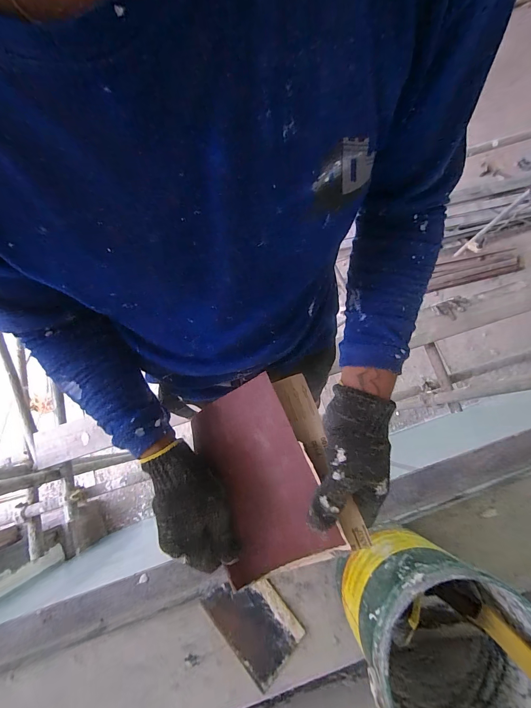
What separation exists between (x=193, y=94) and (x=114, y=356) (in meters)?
0.289

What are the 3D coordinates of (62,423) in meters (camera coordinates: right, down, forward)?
(-0.881, 0.302, 1.375)

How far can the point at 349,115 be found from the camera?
0.179 m

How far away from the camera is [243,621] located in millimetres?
472

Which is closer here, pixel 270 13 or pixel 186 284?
pixel 270 13

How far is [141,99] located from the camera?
0.496 ft

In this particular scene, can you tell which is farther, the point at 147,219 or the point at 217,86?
the point at 147,219

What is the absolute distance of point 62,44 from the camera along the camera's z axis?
13.2 cm

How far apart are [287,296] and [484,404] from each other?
157.5 centimetres

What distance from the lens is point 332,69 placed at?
16.0 cm

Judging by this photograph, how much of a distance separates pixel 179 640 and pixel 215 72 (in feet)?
2.137

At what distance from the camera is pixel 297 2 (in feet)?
0.454

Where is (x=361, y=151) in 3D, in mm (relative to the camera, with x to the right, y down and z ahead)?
(61, -128, 200)

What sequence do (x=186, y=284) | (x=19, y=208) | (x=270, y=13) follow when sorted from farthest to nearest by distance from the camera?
(x=186, y=284) > (x=19, y=208) > (x=270, y=13)

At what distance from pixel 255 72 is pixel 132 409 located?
1.045ft

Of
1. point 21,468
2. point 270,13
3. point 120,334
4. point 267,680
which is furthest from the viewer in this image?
point 21,468

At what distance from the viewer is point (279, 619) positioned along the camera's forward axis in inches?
18.57

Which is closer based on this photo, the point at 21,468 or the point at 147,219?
the point at 147,219

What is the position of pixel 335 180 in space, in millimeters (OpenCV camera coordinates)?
(48, -117, 215)

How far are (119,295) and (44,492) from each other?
4.977 feet

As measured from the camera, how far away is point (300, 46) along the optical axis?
0.150m

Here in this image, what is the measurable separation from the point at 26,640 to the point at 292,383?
824 mm

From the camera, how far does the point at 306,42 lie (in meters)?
0.149
